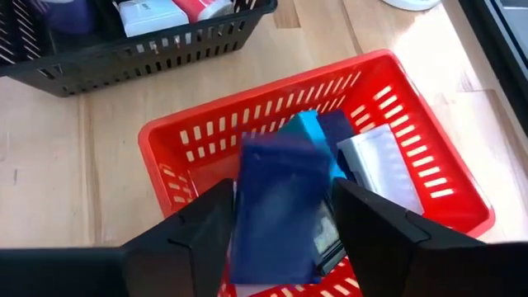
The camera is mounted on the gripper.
Prompt: how to center the jaws on the red bin at 388,82? left or right, up or down, how much
(in meters)
Response: 0.068 meters to the right; 0.034 meters up.

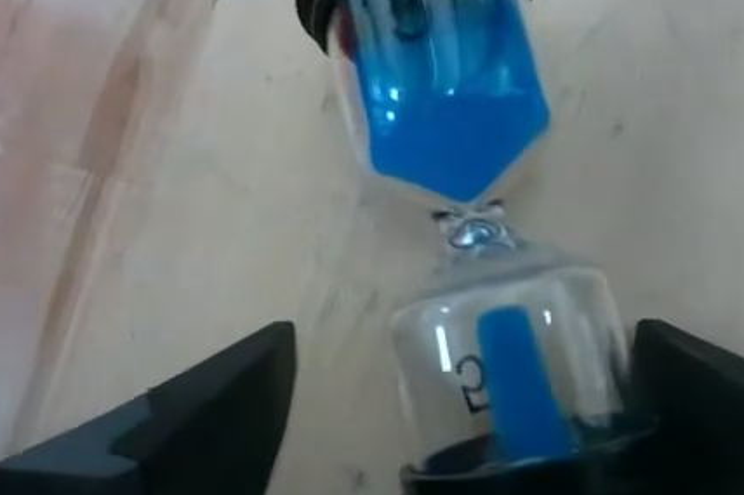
Prompt: how to center the jaws on the sand timer at 456,188? left or right, up or down, how much
(in meters)
Response: 0.004 meters to the left; 0.032 meters up.

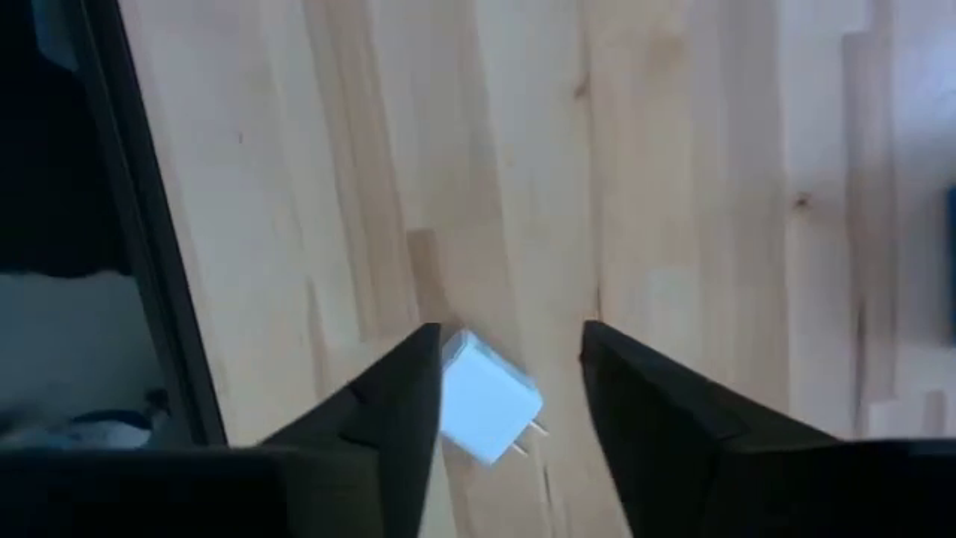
Prompt: how to center the jaws on the small white plug block at 486,395? left or right, up or down, how much
(in meters)
Response: 0.006 meters to the left; 0.067 meters down.

